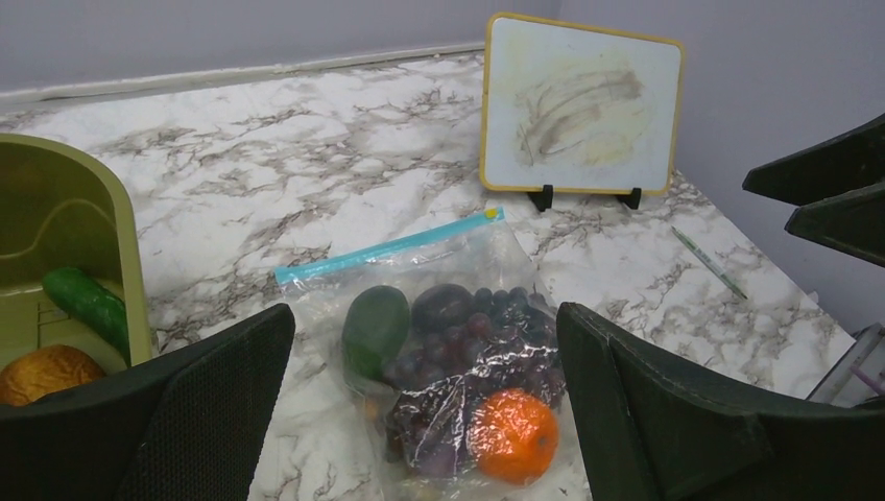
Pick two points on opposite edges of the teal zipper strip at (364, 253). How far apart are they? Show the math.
Actual size ~ 26.9 cm
Endpoints: (275, 278), (503, 215)
Apparent size = sqrt((503 - 275)**2 + (278 - 215)**2) = 237 px
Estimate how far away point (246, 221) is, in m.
0.479
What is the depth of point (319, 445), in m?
0.375
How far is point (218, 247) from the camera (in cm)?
45.3
